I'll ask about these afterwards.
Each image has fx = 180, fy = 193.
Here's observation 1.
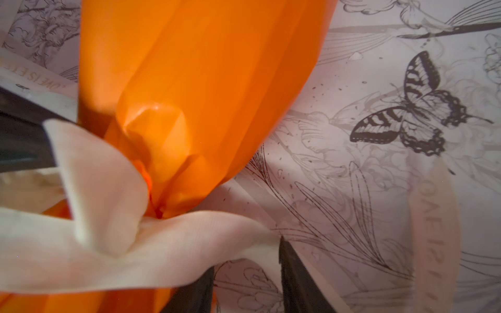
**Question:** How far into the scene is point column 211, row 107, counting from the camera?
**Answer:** Around 66 mm

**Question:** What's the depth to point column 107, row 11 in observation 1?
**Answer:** Around 62 mm

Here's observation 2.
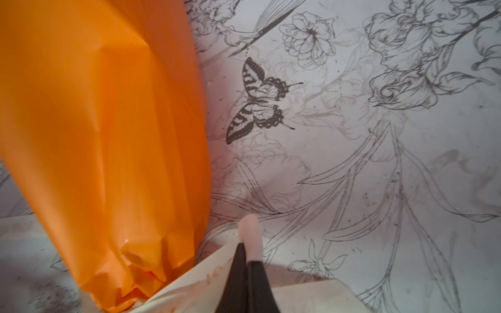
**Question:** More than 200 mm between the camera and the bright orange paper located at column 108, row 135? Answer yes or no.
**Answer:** No

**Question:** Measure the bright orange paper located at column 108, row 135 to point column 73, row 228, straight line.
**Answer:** Around 66 mm

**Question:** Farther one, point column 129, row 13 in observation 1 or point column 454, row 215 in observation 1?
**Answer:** Point column 454, row 215 in observation 1

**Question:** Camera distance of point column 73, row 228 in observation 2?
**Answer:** Around 116 mm

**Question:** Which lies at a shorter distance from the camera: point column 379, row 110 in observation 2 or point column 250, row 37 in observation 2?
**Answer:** Point column 379, row 110 in observation 2

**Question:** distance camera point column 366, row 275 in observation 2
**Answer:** Around 134 mm

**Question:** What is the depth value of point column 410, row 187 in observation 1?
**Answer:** Around 118 mm

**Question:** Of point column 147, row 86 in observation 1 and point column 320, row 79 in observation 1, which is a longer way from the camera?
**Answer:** Point column 320, row 79 in observation 1

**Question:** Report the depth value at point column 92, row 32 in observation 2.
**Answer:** Around 94 mm

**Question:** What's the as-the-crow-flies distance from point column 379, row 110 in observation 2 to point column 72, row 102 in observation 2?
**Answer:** Around 224 mm

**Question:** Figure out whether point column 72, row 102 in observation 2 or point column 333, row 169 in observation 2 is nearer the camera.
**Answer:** Point column 72, row 102 in observation 2

